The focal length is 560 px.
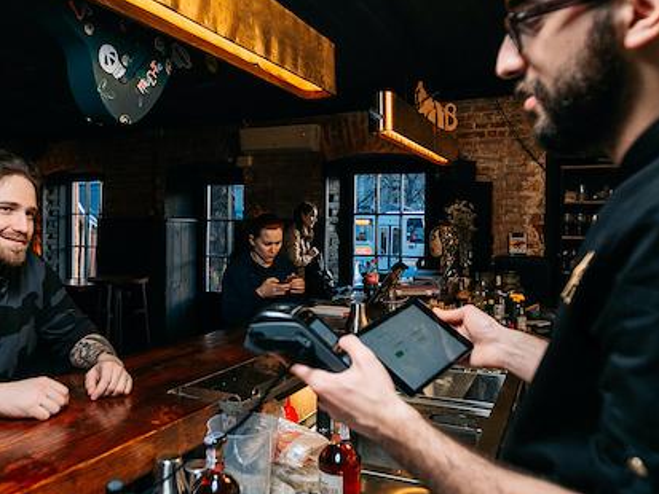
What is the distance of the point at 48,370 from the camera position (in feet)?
8.26

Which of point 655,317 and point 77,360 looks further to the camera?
point 77,360

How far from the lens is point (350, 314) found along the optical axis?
10.9 ft

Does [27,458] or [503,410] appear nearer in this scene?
[27,458]

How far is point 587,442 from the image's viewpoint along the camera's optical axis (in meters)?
0.70

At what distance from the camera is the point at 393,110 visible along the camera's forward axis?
160 inches

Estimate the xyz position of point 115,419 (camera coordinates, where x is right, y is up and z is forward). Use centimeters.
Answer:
(-59, -47, 150)

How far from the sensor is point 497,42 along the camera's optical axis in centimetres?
488

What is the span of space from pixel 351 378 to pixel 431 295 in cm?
358

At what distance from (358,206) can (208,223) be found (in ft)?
8.41

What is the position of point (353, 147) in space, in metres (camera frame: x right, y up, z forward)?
(0.28, 1.30, 7.31)

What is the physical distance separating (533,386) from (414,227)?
6574 millimetres

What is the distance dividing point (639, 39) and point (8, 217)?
207 cm

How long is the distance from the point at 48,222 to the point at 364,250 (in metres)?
5.77

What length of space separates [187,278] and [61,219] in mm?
2966

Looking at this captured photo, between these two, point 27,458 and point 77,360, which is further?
point 77,360

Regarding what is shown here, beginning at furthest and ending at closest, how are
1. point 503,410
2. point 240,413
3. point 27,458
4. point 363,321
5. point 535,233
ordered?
point 535,233 → point 363,321 → point 503,410 → point 240,413 → point 27,458

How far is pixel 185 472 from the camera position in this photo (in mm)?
1297

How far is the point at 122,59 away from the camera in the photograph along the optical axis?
7.64 feet

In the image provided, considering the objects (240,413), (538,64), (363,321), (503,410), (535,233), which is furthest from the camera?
(535,233)

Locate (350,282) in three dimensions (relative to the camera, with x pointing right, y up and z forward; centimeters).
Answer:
(23, -46, 739)

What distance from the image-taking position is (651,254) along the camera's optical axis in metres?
0.58

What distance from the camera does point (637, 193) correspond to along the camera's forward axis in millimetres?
671
